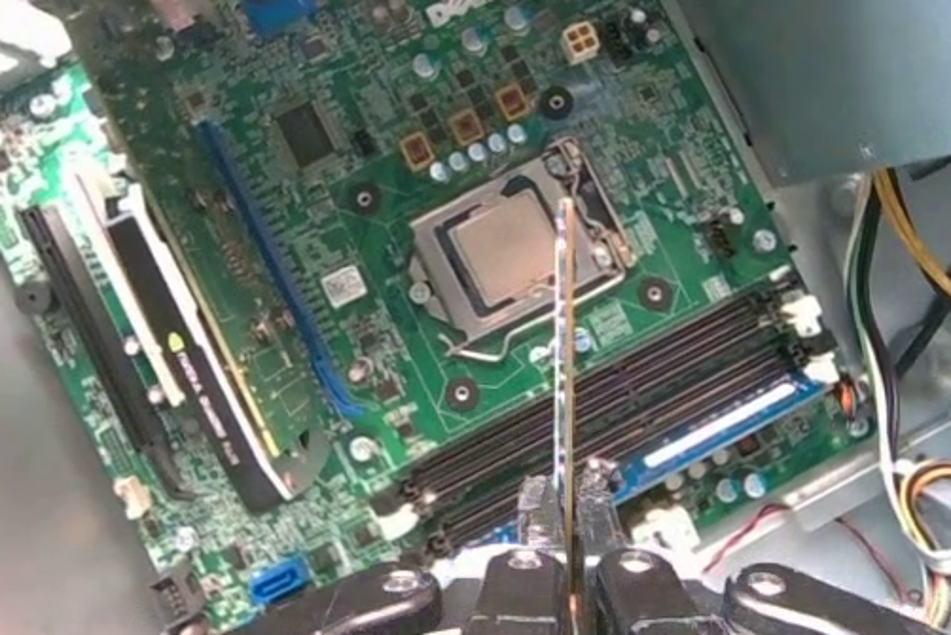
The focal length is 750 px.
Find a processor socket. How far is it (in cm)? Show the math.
Position in the image: (485, 245)
Edge pixels: (424, 307), (608, 205)
Span in pixels = sqrt((608 - 424)**2 + (307 - 205)**2) = 210 px
Real span ~ 7.3 cm
Distance = focal length * real span / span in pixels = 750 * 7.3 / 210 = 26.1 cm
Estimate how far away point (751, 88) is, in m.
0.254
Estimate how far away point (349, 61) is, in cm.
26.2
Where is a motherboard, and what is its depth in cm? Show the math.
Position in the image: (269, 217)
Edge pixels: (39, 324), (740, 153)
Span in pixels = sqrt((740 - 39)**2 + (324 - 153)**2) = 722 px
Real span ~ 25.0 cm
Distance = focal length * real span / span in pixels = 750 * 25.0 / 722 = 26.0 cm
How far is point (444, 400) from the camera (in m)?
0.259
